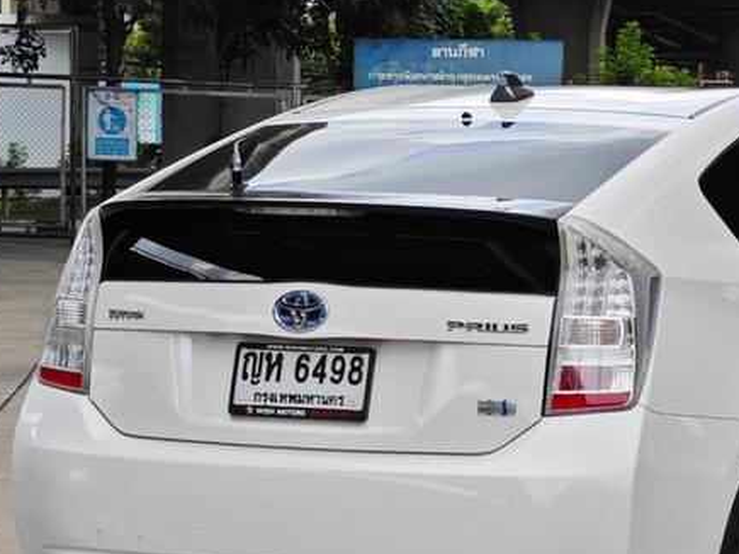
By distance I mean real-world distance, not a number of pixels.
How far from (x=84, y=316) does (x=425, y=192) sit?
876 millimetres

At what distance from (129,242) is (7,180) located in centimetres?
3492

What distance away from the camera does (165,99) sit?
38469 mm

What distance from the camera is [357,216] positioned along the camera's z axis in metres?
5.90

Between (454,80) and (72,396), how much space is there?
30.4m

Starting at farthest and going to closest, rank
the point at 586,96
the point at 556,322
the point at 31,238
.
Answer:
the point at 31,238 > the point at 586,96 > the point at 556,322

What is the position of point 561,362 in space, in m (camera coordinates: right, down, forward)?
(0.41, 0.18, 5.68)

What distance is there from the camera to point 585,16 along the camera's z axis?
58.3 m

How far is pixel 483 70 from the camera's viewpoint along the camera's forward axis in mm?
36697

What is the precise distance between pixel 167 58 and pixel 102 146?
3.48 metres

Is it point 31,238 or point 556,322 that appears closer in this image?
point 556,322

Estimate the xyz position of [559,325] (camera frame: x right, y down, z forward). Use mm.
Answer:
(404, 103, 5693)

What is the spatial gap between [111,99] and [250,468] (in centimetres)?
2893

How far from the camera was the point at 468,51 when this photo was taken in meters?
36.4

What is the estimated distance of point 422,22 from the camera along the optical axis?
38.7m

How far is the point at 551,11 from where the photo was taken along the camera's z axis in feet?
191

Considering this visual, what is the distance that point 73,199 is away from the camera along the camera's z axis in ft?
123

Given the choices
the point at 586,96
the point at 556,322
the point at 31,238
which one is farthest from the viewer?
the point at 31,238

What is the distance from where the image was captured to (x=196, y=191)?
20.3 feet

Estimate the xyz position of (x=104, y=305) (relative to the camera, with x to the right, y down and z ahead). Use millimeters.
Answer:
(-605, 65, 6199)

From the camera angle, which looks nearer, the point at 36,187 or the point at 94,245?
the point at 94,245

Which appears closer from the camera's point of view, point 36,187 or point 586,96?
point 586,96

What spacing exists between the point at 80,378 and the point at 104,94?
28646 mm
